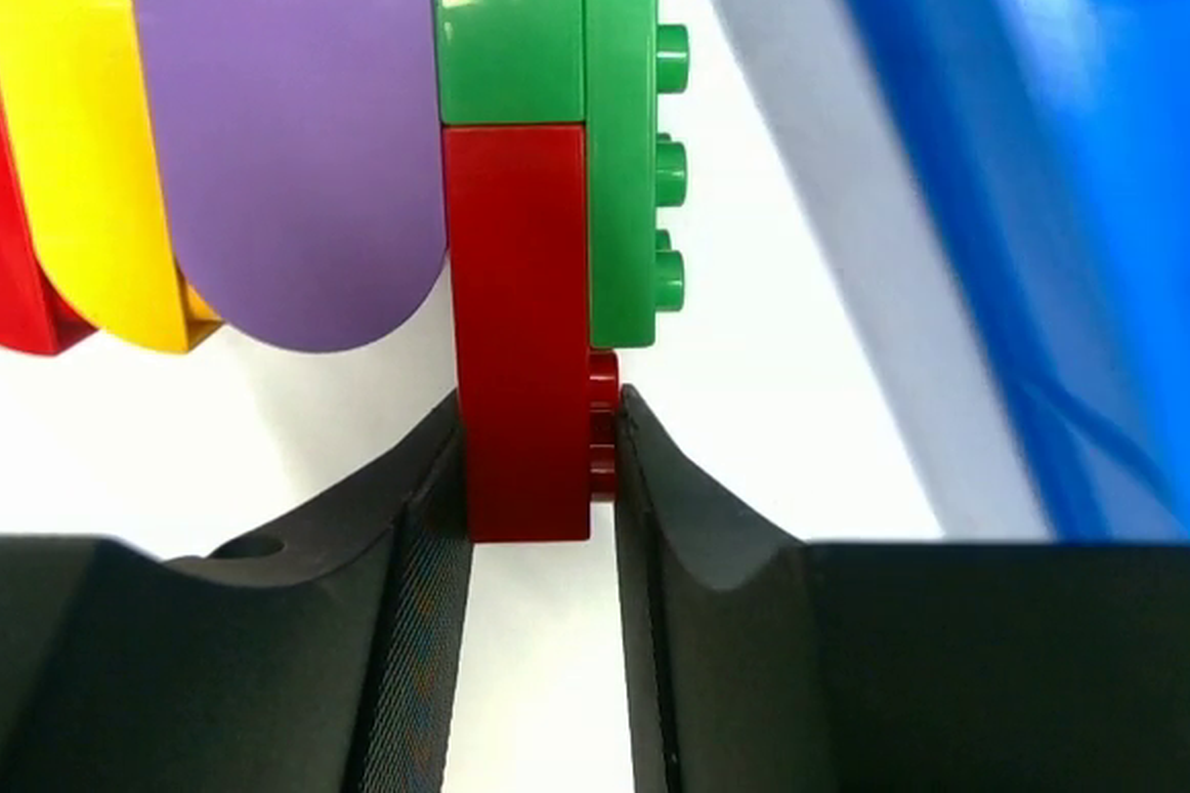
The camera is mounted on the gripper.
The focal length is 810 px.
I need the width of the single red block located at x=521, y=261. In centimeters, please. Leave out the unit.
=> 1.9
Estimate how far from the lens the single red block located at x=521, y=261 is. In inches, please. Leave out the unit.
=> 4.4
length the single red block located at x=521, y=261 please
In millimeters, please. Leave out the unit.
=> 62
